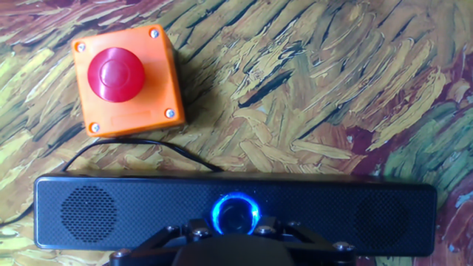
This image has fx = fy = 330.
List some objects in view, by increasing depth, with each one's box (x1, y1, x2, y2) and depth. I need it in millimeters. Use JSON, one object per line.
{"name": "orange box red button", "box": [72, 24, 186, 137], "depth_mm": 238}
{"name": "black soundbar speaker", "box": [34, 171, 437, 256], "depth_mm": 266}

